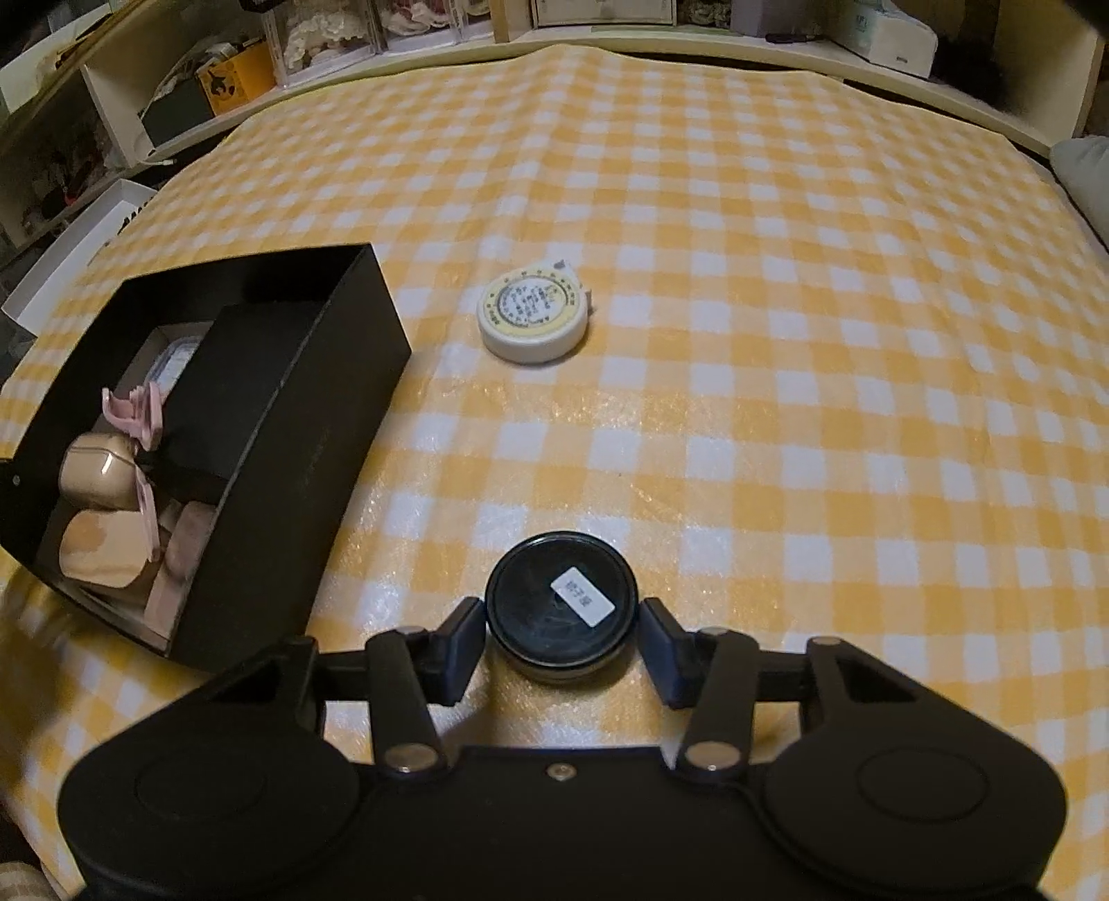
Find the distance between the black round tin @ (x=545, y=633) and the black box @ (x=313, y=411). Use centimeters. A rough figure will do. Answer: 11 cm
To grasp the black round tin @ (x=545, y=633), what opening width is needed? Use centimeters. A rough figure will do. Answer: 4 cm
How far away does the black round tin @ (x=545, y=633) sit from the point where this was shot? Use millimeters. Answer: 134 mm
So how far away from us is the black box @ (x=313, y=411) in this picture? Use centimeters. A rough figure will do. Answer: 17 cm
